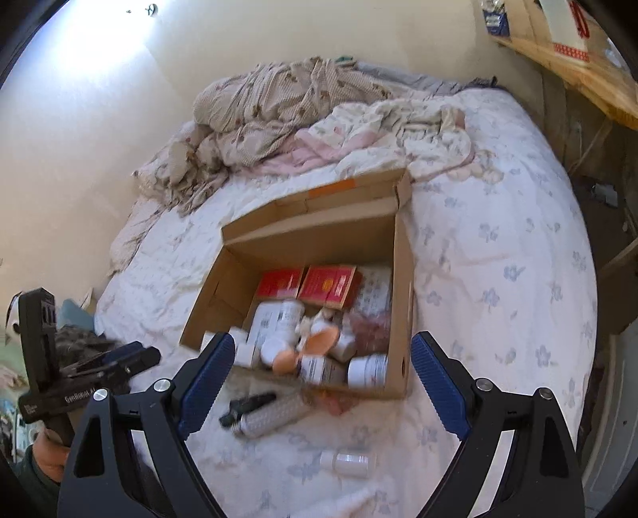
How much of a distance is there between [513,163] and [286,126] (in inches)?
24.22

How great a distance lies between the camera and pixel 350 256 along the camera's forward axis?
32.6cm

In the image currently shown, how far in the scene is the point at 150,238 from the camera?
1.031 metres

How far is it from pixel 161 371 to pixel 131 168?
4.680 feet

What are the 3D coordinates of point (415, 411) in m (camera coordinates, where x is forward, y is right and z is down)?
(0.207, 0.098, 0.151)

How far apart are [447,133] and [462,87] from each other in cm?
44.4

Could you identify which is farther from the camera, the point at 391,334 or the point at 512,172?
the point at 512,172

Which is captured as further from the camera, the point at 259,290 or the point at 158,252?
the point at 158,252

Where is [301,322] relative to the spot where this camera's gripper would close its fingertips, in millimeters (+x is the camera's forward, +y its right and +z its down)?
(178, -25, 37)

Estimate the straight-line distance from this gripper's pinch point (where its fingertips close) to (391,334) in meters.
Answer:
0.075

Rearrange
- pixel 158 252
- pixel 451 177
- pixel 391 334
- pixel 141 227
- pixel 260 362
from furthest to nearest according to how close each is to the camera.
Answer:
1. pixel 141 227
2. pixel 158 252
3. pixel 451 177
4. pixel 260 362
5. pixel 391 334

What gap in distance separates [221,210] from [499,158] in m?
0.765

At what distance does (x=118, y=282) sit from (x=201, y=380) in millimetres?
1324

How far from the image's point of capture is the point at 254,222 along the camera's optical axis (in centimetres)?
45.1

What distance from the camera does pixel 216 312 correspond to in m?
0.351

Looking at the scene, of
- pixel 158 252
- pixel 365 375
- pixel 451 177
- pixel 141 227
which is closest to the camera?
pixel 365 375

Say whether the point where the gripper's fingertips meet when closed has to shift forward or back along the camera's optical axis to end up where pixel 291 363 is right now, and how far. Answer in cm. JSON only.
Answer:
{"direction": "forward", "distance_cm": 8.0}

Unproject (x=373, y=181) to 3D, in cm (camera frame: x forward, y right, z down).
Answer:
(41.1, 9.4, -14.8)

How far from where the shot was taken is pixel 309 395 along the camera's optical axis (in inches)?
9.99

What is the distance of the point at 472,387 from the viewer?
6.4cm

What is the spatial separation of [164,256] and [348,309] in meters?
0.792

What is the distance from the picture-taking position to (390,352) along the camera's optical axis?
17.0 centimetres

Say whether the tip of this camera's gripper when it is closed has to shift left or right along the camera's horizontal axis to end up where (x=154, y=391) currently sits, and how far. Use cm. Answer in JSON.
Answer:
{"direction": "left", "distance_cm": 5.8}

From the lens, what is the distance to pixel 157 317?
53.6cm

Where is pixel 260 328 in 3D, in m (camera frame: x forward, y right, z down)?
(0.350, -0.089, 0.094)

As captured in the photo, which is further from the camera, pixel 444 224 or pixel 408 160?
pixel 408 160

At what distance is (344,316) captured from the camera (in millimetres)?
297
